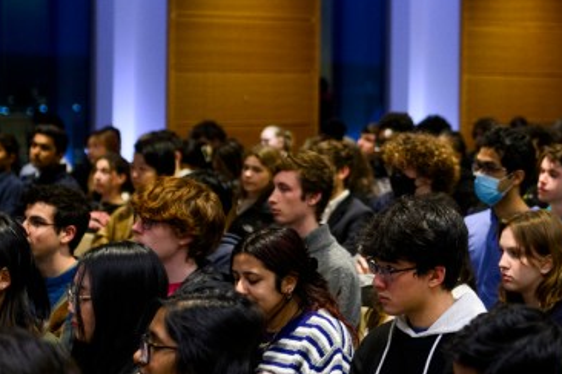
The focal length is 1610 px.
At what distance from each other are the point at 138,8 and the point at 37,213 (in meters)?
7.88

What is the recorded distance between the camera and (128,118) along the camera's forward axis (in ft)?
45.7

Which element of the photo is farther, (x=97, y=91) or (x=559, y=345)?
(x=97, y=91)

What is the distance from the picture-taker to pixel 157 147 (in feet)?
29.8

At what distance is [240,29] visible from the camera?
560 inches

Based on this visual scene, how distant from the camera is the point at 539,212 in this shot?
5.19m

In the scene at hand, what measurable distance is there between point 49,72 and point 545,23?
17.0ft

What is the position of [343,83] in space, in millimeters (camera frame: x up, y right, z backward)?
(1006, 603, -15628)

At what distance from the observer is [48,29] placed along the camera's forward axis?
14.1m

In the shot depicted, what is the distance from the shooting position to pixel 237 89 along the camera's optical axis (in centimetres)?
1422

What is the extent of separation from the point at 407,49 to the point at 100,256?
11.0 metres

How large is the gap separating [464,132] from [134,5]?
3.57 metres

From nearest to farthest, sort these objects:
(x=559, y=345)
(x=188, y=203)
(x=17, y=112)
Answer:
(x=559, y=345), (x=188, y=203), (x=17, y=112)

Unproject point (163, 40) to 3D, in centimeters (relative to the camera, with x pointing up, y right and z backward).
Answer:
(127, -102, -1406)

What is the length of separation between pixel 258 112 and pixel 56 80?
179cm

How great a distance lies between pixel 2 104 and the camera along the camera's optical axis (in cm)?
1378

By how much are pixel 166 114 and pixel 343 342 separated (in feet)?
30.5

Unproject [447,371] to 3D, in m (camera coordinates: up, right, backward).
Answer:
(-0.47, 0.43, -4.13)

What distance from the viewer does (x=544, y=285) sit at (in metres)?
5.09

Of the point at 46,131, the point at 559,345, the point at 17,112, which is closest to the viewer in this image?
the point at 559,345

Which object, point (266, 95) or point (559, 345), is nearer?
point (559, 345)

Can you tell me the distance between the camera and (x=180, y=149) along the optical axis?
31.6 feet

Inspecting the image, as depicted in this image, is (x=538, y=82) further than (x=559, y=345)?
Yes
